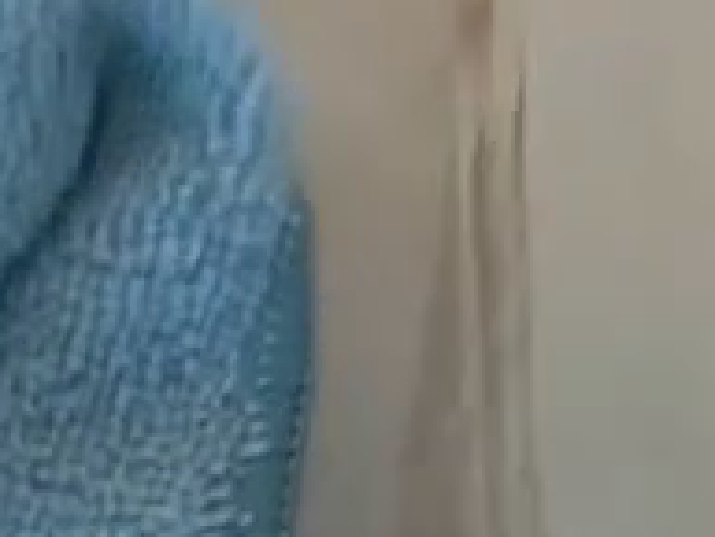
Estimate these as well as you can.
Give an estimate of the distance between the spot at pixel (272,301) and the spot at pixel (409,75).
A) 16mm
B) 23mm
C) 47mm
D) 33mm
D) 33mm
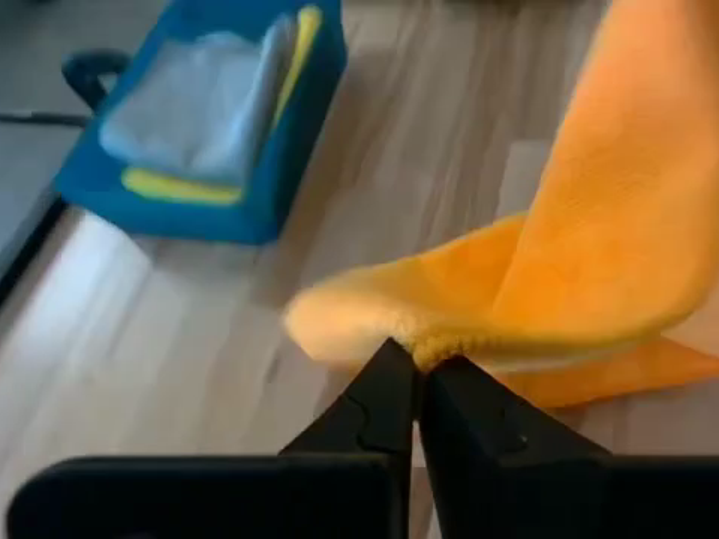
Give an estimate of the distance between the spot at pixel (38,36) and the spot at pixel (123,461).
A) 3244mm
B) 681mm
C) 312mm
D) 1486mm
A) 3244mm
